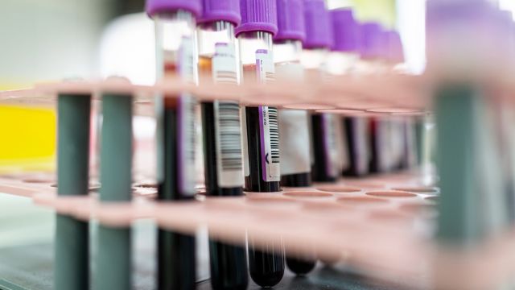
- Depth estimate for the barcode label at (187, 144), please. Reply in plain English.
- Along the camera's viewing axis, the barcode label at (187, 144) is 0.213 metres out.
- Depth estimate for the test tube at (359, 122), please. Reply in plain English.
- Along the camera's viewing axis, the test tube at (359, 122) is 0.347 metres out.
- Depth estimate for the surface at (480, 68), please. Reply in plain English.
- Along the camera's viewing axis, the surface at (480, 68) is 0.171 metres out.
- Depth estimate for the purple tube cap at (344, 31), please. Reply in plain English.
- Along the camera's viewing axis, the purple tube cap at (344, 31) is 0.318 metres out.
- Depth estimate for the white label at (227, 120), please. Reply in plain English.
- Along the camera's viewing axis, the white label at (227, 120) is 0.229 metres out.
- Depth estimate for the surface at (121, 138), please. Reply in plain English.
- Along the camera's viewing axis, the surface at (121, 138) is 0.210 metres out.
